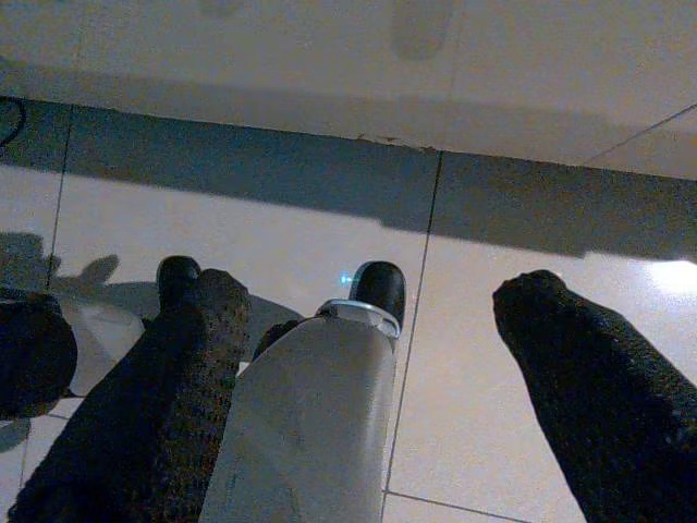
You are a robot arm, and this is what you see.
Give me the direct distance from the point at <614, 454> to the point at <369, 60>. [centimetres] 27.3 centimeters
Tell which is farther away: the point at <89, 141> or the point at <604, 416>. The point at <89, 141>
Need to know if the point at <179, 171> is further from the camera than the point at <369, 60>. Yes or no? Yes
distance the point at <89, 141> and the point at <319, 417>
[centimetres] 65.7 centimeters
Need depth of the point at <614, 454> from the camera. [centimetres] 6.4 centimeters
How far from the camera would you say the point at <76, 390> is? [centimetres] 35.0 centimeters
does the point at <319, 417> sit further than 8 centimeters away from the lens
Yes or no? Yes
